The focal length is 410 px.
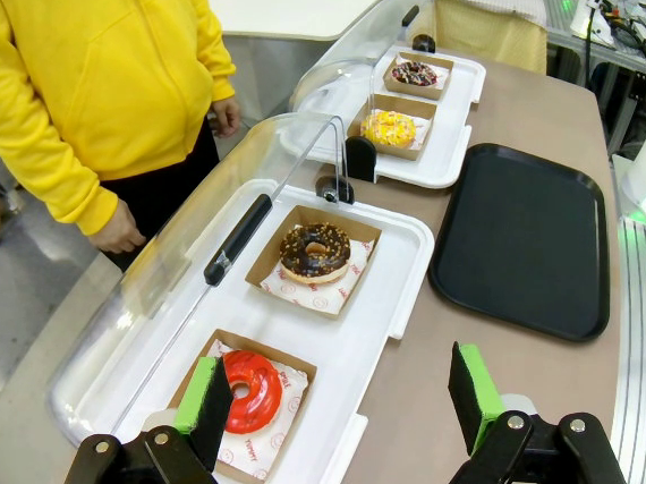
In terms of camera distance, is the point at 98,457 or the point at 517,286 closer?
the point at 98,457

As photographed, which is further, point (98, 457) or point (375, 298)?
point (375, 298)

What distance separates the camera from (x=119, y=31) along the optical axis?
17.44 inches

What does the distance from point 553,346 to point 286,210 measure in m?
0.418

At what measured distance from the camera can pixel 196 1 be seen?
0.581 metres

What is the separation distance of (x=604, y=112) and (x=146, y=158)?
5.880ft

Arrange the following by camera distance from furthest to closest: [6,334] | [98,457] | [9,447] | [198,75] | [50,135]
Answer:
[6,334]
[9,447]
[198,75]
[50,135]
[98,457]

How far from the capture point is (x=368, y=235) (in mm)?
551

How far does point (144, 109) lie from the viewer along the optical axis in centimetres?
53.3

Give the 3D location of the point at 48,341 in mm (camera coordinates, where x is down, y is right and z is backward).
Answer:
(404, -1126, -1382)

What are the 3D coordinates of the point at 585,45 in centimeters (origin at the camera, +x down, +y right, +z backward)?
(-65.4, 87.1, -105.5)

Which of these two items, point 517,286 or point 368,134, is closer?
point 517,286

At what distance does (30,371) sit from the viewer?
1.289m

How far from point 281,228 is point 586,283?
0.437m

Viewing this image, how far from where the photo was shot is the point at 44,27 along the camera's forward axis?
14.53 inches

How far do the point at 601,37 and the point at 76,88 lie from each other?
57.36 inches

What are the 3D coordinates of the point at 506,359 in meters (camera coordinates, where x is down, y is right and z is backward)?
(0.140, 0.220, -0.444)

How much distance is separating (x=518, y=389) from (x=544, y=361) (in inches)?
2.13

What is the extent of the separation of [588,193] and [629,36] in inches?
39.51

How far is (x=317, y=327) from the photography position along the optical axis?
0.484m

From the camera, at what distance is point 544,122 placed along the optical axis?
28.87 inches

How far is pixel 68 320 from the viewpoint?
145.1 centimetres

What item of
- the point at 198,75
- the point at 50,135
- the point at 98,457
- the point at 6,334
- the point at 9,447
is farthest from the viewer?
the point at 6,334
